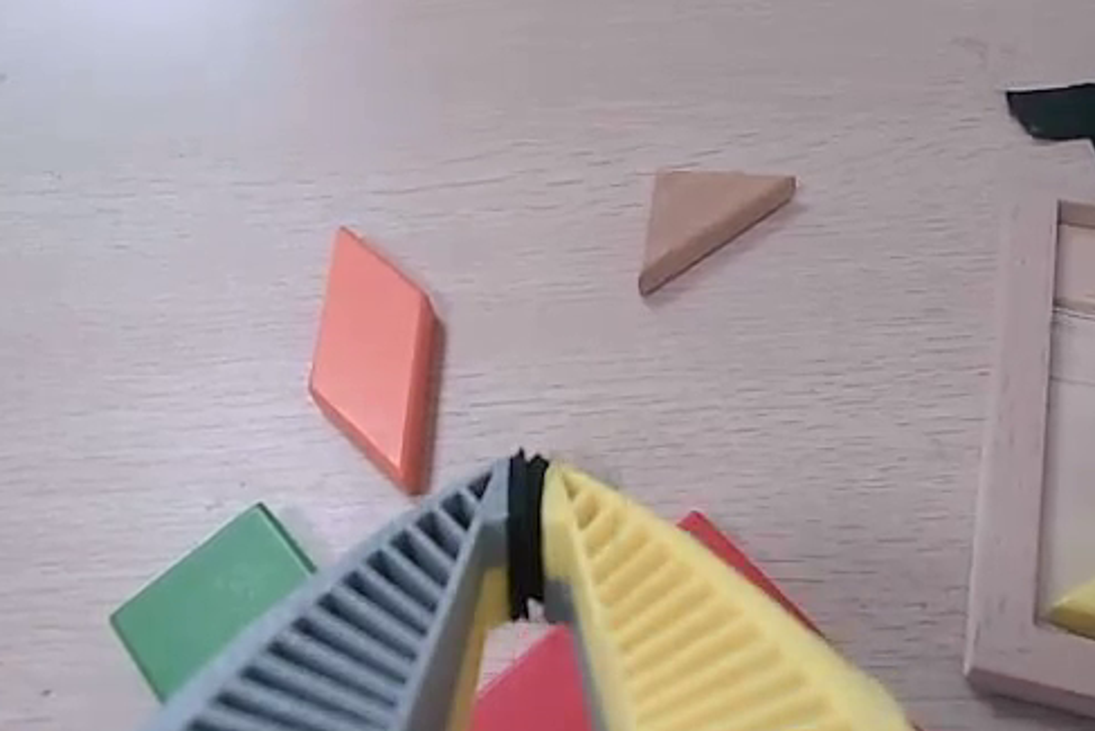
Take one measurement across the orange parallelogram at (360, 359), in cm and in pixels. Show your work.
True size ≈ 2.9 cm
Endpoints: (313, 355), (441, 368)
Size in pixels = √((441 − 313)² + (368 − 355)²) = 129 px
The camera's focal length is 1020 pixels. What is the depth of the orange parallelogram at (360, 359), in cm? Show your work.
Distance = focal length × true size ÷ size in pixels = 1020 × 2.9 ÷ 129 = 22.9 cm
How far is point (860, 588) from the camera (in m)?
0.196
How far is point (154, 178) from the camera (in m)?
0.282
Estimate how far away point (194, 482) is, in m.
0.226
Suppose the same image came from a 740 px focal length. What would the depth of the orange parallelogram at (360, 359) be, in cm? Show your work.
Distance = focal length × true size ÷ size in pixels = 740 × 2.9 ÷ 129 = 16.6 cm
